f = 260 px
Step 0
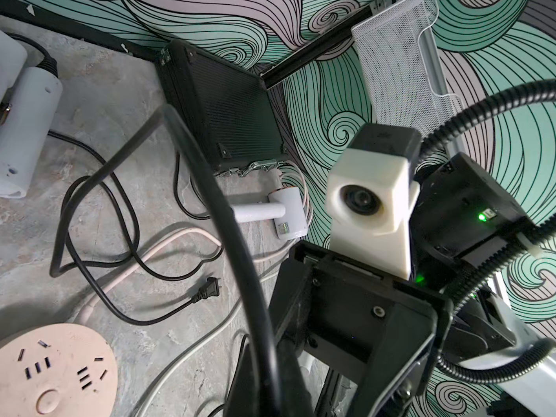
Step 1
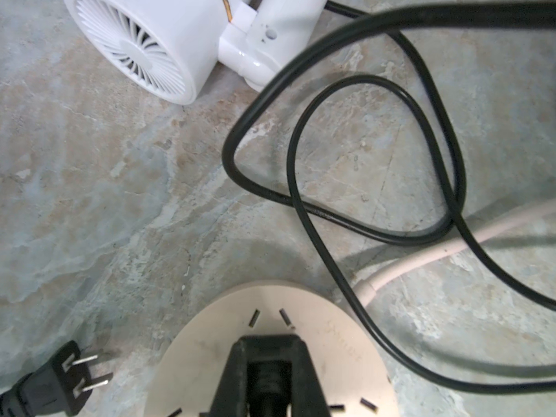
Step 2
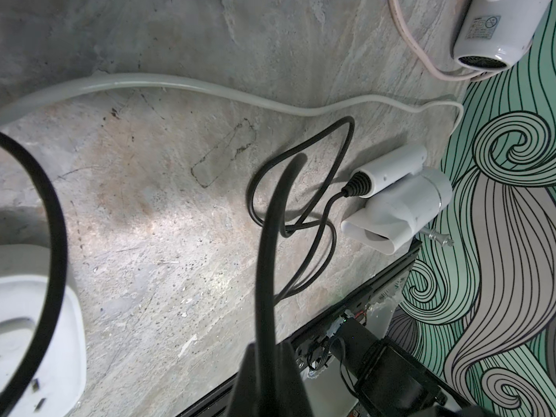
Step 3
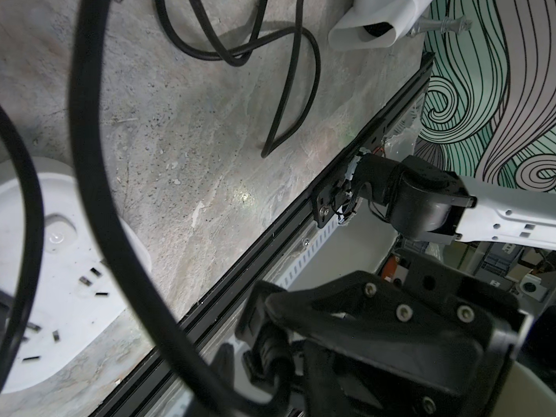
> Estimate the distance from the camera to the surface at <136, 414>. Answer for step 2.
0.222 m
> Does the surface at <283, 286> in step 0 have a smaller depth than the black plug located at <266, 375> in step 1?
no
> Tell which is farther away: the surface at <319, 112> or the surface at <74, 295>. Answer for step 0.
the surface at <319, 112>
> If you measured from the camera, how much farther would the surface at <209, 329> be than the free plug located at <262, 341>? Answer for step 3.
0.195 m
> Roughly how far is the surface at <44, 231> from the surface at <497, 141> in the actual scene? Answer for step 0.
0.784 m
